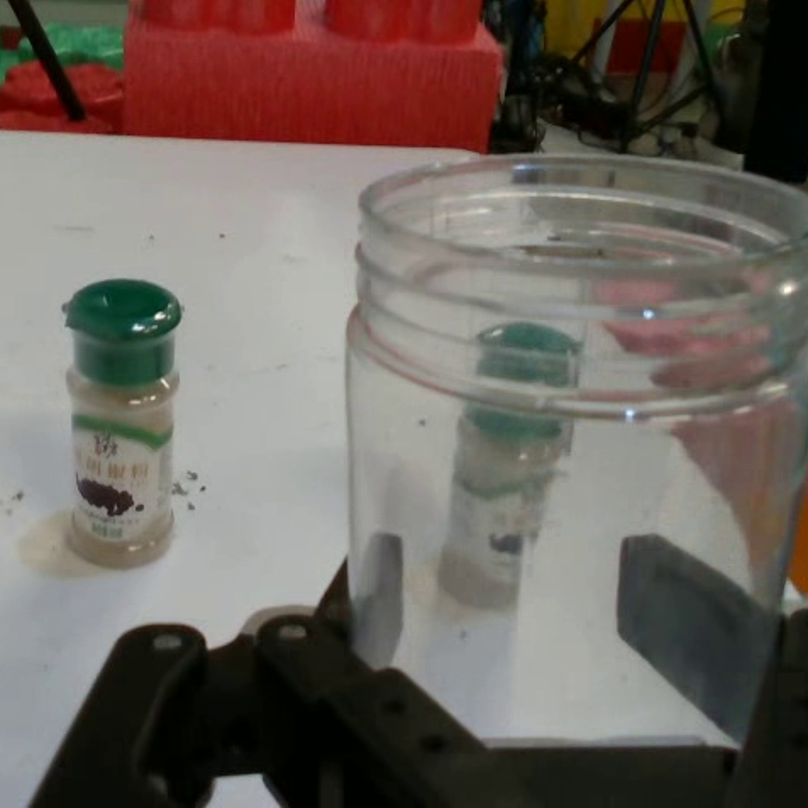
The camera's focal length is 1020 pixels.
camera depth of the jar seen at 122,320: 32.7 centimetres
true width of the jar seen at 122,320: 3.4 centimetres
